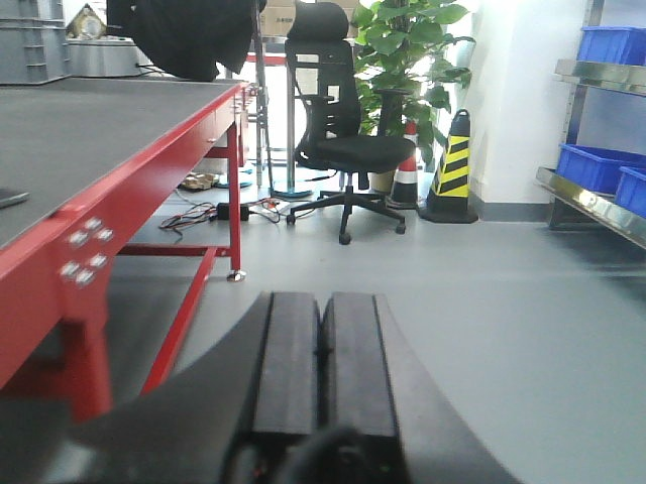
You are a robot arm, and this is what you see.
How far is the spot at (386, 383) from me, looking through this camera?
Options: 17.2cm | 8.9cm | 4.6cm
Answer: 8.9cm
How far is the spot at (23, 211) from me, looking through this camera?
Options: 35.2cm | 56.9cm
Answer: 56.9cm
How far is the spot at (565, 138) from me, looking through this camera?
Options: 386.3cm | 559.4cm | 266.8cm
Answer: 266.8cm
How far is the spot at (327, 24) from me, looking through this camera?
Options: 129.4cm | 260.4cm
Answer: 260.4cm
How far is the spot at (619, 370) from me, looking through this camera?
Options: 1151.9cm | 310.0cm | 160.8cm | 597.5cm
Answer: 160.8cm
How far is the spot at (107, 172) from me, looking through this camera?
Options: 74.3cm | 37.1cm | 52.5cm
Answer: 74.3cm
